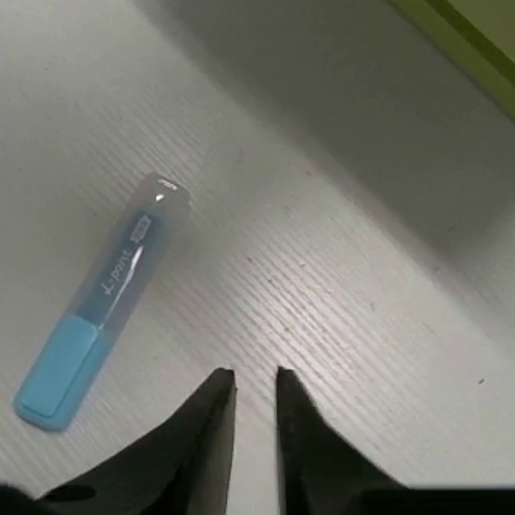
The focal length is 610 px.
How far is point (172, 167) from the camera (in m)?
0.283
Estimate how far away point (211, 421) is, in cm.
10.7
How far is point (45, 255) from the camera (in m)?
0.267
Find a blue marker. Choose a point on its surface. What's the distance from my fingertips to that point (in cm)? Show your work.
Where the fingertips would meet: at (254, 384), depth ≈ 14.9 cm
Blue marker: at (75, 353), depth ≈ 24.6 cm
Forward = object depth − fingertip depth = 24.6 − 14.9 = 9.7 cm
Right of the fingertips ≈ -7.7 cm
Down from the fingertips ≈ -0.2 cm
Total distance = √(forward² + right² + down²) = √(9.7² + (-7.7)² + (-0.2)²) = 12.4 cm
